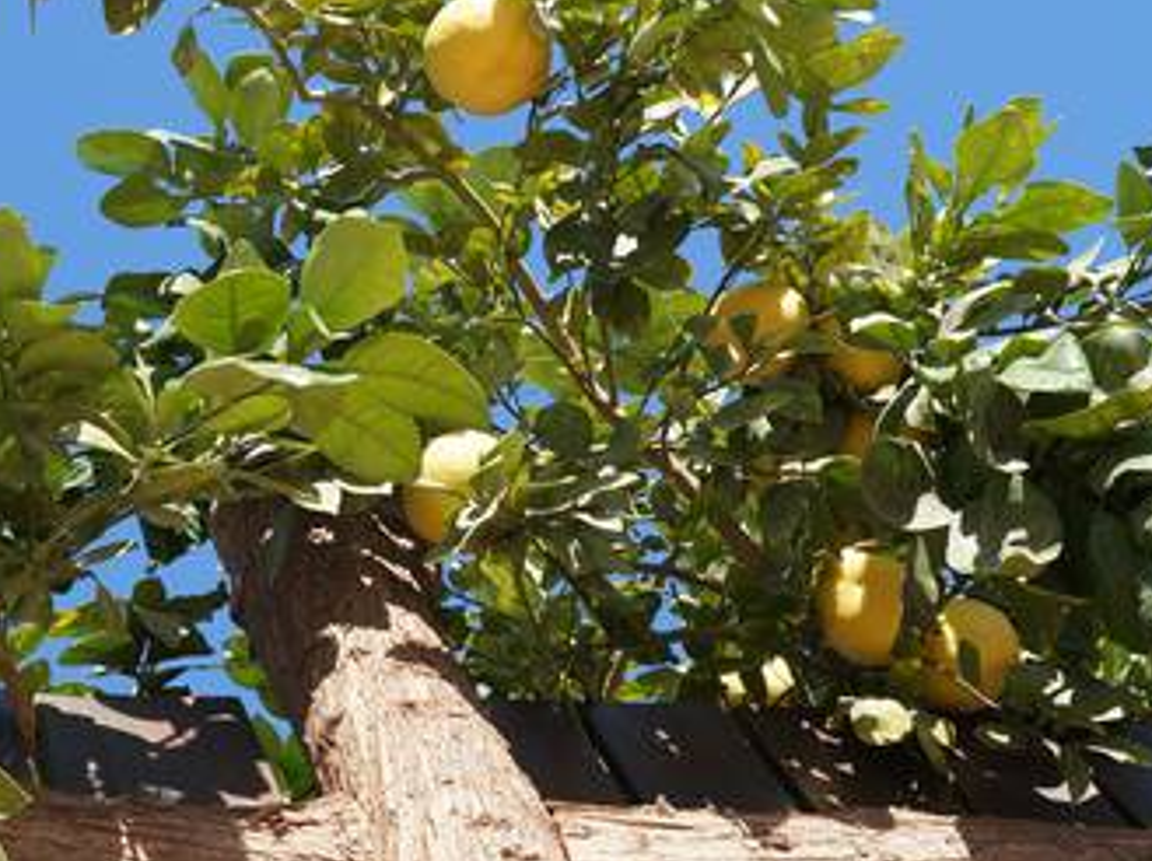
The distance from the camera to the green leaf at (418, 379) is 2.35 meters.
